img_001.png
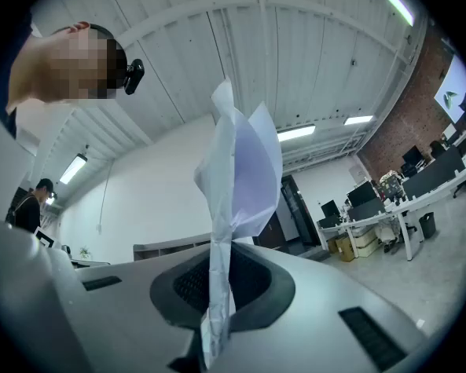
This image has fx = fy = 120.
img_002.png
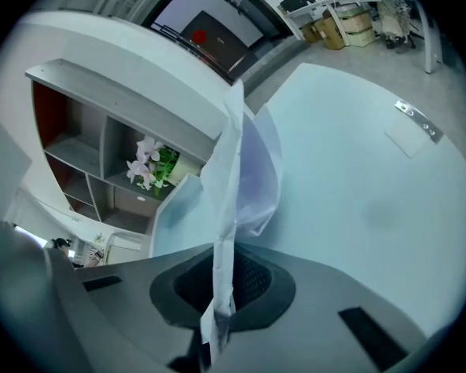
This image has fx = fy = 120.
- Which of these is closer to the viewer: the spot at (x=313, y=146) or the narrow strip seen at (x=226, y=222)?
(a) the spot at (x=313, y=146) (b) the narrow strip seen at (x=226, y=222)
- b
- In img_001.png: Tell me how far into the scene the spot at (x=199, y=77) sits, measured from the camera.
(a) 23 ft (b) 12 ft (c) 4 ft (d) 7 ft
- c
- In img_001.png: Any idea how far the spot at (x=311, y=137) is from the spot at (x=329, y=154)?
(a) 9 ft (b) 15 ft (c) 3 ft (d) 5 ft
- d
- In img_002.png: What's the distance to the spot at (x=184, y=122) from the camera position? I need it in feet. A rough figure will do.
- 1 ft
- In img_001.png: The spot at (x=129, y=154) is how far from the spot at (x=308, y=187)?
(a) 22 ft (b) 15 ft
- b
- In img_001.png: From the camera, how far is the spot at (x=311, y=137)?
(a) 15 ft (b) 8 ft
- b
